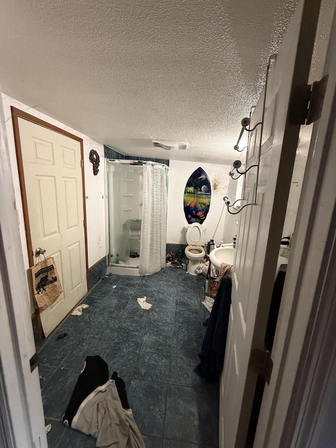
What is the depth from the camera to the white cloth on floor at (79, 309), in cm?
213.6
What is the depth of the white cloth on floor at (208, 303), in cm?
239.7
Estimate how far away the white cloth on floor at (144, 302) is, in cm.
233.8
